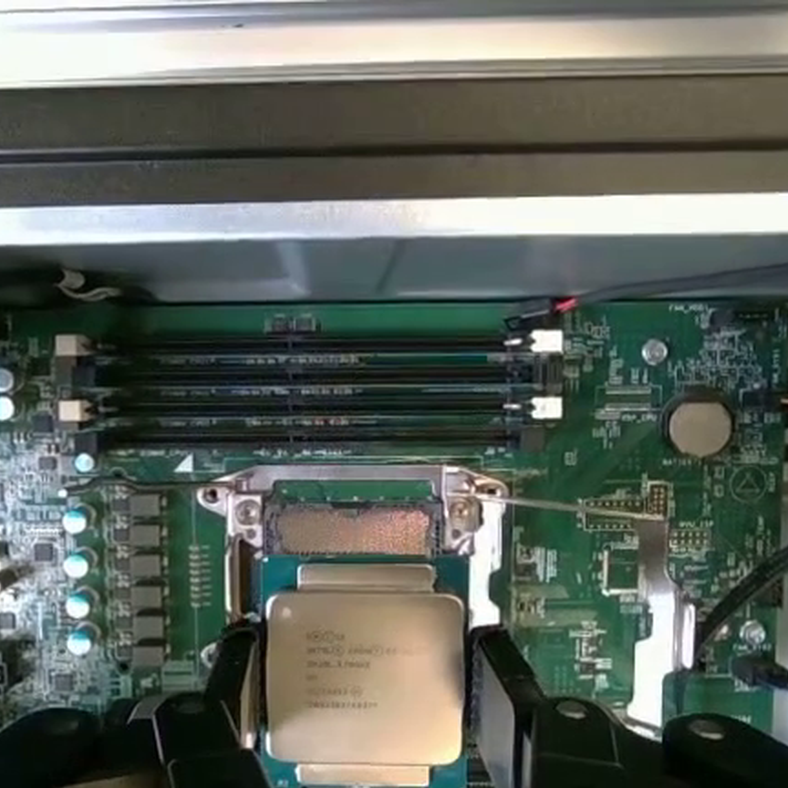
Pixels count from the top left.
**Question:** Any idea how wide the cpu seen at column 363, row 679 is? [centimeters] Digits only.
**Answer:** 3.9

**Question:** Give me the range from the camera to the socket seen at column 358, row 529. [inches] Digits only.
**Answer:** 9.4

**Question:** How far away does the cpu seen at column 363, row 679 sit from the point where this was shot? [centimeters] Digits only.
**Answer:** 14.2

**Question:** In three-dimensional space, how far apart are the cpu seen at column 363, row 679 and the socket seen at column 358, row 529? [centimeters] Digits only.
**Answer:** 9.8

